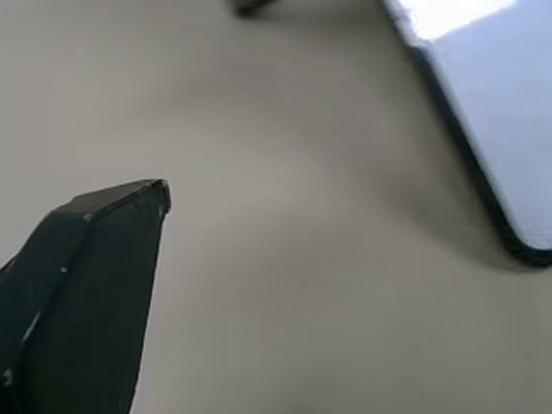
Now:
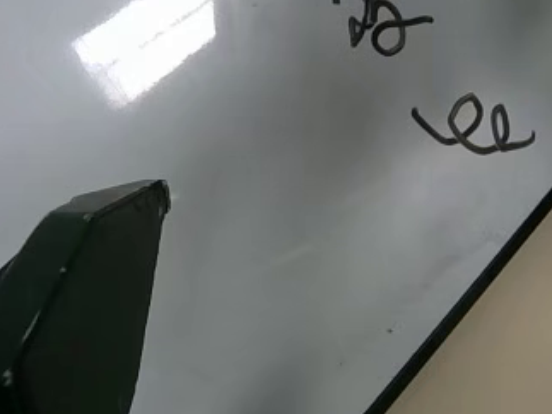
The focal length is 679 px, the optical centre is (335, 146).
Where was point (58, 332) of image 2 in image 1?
on the gripper
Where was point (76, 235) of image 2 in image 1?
on the gripper
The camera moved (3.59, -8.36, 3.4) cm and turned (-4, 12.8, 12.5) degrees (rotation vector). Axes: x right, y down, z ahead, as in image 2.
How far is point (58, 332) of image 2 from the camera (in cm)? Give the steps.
In image 1: it moves with the camera, so can't triangulate
Estimated depth ~ 6.7 cm
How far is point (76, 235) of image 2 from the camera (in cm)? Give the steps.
In image 1: it moves with the camera, so can't triangulate
Estimated depth ~ 7.5 cm
